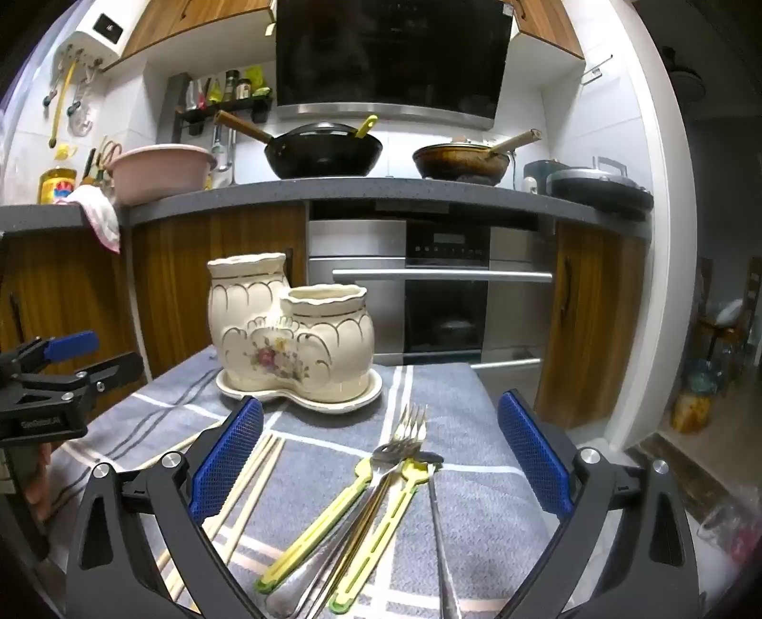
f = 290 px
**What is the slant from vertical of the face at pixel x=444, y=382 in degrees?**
90

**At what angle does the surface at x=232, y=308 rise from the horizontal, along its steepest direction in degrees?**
80

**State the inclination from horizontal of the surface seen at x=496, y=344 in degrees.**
90

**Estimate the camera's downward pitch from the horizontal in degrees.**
14

